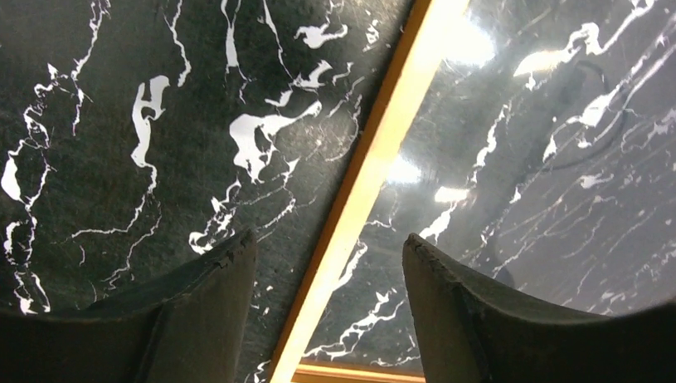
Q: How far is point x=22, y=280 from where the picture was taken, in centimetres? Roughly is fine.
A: 22 cm.
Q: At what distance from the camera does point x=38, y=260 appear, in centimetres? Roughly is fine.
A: 22 cm.
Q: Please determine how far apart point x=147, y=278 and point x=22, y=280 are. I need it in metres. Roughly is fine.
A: 0.08 m.
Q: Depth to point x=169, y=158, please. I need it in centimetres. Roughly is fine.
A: 19 cm.
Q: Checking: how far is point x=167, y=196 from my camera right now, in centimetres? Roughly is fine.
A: 20 cm.
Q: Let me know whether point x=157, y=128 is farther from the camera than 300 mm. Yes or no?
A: No.
